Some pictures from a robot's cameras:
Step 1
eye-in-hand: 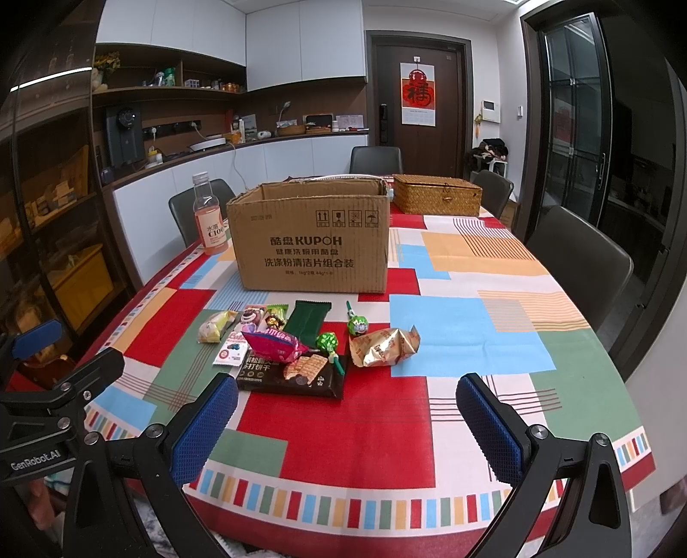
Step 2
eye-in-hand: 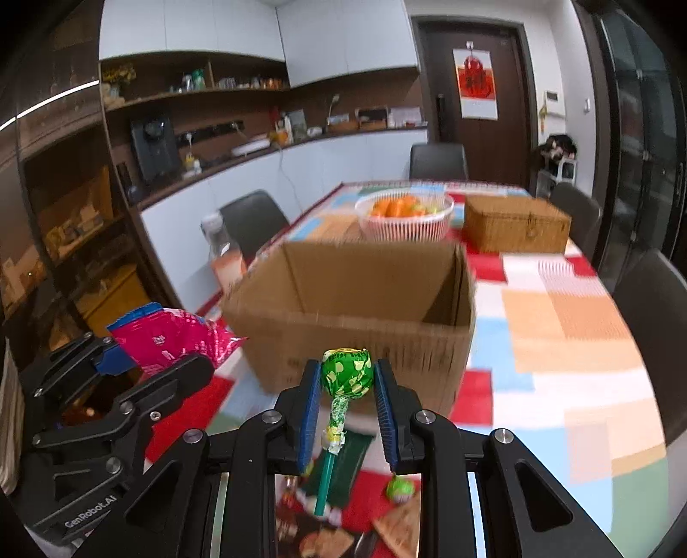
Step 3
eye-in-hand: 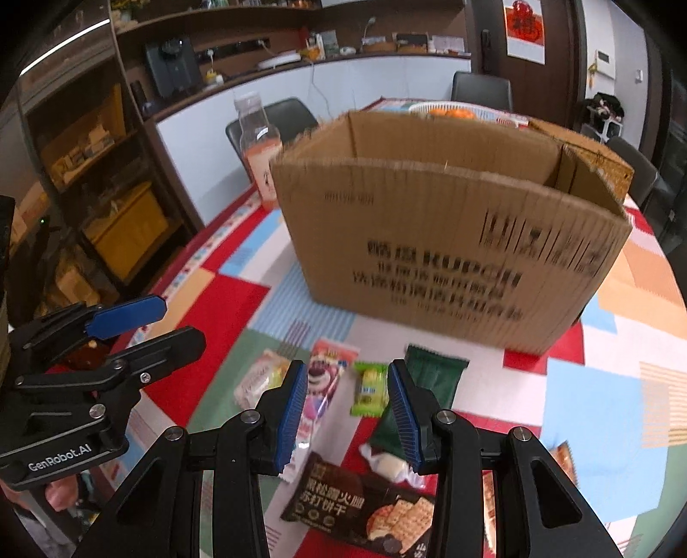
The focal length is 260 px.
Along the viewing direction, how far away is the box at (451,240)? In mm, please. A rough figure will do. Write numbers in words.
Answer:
One hundred forty-two millimetres
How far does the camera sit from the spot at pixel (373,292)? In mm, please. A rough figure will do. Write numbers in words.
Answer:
Two hundred eleven millimetres
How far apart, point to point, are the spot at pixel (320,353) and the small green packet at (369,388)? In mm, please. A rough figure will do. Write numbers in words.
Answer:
Fifty-four millimetres
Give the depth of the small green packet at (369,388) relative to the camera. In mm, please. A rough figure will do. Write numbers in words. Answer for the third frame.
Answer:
One hundred ninety-one millimetres
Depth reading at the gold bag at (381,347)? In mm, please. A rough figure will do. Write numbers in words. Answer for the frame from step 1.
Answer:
Two hundred seventy-one millimetres
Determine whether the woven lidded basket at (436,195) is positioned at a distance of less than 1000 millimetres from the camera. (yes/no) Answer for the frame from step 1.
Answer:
Yes
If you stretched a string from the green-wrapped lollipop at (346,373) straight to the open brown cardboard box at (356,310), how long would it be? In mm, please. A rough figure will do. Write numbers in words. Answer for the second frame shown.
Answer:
Two hundred sixty millimetres
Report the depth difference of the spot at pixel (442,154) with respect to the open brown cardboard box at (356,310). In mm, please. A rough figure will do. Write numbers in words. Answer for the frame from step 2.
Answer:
One thousand ninety-three millimetres
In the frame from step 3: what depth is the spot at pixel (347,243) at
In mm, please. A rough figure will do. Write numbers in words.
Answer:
One hundred eighty millimetres
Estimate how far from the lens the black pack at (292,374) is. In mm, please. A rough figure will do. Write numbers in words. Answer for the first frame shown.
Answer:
Two hundred sixty-four millimetres
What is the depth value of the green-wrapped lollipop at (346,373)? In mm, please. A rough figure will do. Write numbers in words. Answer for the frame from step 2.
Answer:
One hundred fifteen millimetres
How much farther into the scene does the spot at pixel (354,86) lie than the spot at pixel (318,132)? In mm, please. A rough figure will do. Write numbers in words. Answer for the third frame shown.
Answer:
One thousand three hundred fifty-eight millimetres
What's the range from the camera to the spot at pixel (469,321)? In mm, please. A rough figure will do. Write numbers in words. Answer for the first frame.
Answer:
Three hundred forty-three millimetres
